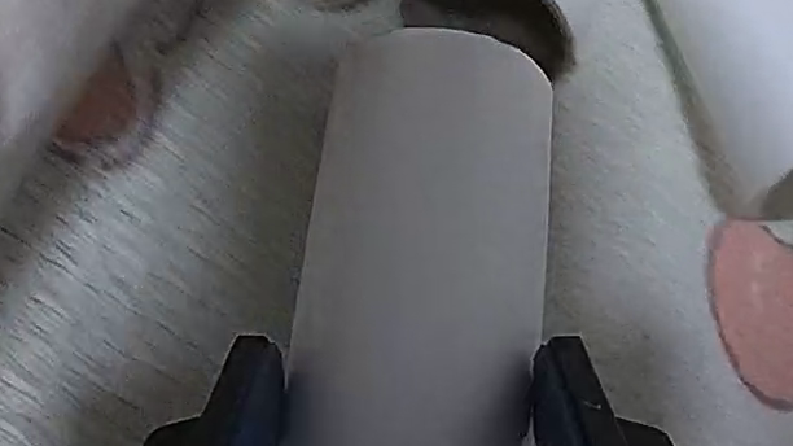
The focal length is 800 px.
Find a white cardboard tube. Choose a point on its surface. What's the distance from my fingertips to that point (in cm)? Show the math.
Where the fingertips would meet: pixel (423, 362), depth: about 13.1 cm
White cardboard tube: pixel (417, 324), depth: about 11.4 cm
Forward = object depth - fingertip depth = 11.4 - 13.1 = -1.7 cm
Right of the fingertips: about -0.1 cm
Down from the fingertips: about -1.0 cm
Straight-line distance = sqrt(forward^2 + right^2 + down^2) = sqrt((-1.7)^2 + (-0.1)^2 + (-1.0)^2) = 2.0 cm
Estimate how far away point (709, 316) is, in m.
0.205
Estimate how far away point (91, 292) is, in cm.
13.8
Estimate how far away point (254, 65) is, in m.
0.172
